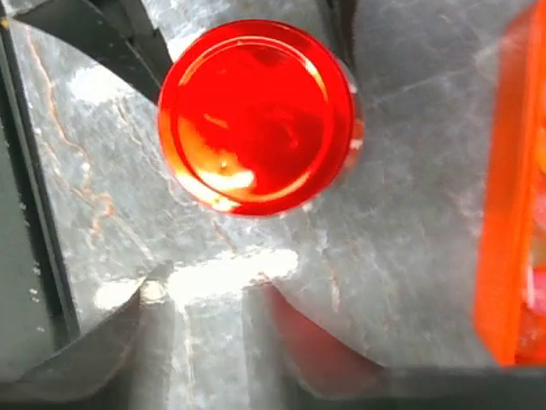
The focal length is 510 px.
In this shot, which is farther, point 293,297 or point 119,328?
point 293,297

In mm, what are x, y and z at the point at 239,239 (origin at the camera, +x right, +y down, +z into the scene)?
(-20, 21, 303)

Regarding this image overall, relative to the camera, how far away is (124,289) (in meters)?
0.316

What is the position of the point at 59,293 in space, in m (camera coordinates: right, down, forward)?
(-0.142, 0.059, 0.325)

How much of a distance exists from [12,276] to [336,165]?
265 mm

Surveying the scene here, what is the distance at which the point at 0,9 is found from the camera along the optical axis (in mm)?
314

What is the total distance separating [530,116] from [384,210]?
8.9 cm

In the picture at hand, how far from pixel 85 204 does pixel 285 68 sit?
0.671 ft

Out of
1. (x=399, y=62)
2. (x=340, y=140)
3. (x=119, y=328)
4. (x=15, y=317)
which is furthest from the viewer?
(x=15, y=317)

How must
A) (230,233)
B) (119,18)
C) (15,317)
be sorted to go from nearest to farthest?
(119,18)
(230,233)
(15,317)

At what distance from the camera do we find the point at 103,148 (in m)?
0.310

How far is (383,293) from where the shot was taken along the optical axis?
11.59 inches

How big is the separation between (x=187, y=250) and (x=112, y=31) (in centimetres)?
16.2

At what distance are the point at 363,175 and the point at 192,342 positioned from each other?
144 millimetres

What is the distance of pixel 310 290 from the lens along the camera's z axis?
0.300 metres

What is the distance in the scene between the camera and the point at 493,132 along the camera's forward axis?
277 mm

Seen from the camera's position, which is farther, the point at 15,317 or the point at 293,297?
the point at 15,317

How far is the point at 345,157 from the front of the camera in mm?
158

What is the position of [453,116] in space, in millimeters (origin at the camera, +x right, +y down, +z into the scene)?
(94, -46, 281)

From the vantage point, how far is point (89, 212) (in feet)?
1.034

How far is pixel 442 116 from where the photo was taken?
0.925 ft

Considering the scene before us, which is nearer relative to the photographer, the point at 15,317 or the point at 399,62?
the point at 399,62

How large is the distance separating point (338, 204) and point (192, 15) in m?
0.138
